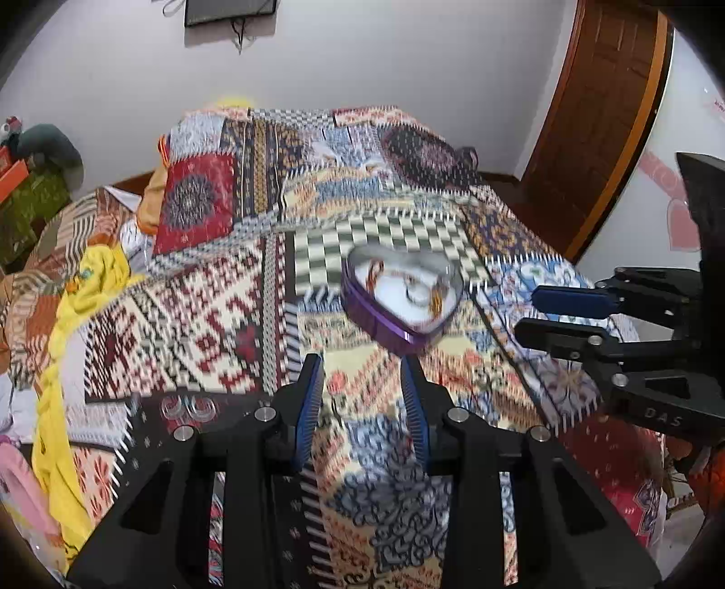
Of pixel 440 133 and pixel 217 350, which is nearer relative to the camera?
pixel 217 350

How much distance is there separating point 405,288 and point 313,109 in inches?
52.41

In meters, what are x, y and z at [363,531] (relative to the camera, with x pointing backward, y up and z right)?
(-0.117, -0.139, 0.000)

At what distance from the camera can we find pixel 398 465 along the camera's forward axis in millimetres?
145

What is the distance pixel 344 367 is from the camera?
0.626ft

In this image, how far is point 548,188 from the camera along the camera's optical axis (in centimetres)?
159.0

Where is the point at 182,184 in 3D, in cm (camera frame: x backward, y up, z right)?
(-41.6, 20.3, -34.2)

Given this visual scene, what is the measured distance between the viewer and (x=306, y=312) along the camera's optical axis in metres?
0.22

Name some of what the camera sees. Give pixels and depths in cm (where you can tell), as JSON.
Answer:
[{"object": "purple heart-shaped tin", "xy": [399, 295], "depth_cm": 21.3}, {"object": "patchwork bedspread", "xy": [217, 335], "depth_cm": 19.5}, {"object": "yellow cloth", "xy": [73, 317]}, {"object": "wooden door", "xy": [602, 118]}]

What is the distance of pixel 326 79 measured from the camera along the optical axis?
1.04 m

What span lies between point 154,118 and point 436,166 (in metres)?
1.29

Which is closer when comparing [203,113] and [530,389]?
[530,389]

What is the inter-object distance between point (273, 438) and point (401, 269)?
0.18 meters

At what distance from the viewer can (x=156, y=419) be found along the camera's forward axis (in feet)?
0.44

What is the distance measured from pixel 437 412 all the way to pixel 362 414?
0.10m

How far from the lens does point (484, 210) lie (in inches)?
14.93

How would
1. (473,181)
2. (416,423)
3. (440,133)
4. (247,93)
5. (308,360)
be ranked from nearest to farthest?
1. (416,423)
2. (308,360)
3. (473,181)
4. (247,93)
5. (440,133)

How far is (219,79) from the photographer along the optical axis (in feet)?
2.79
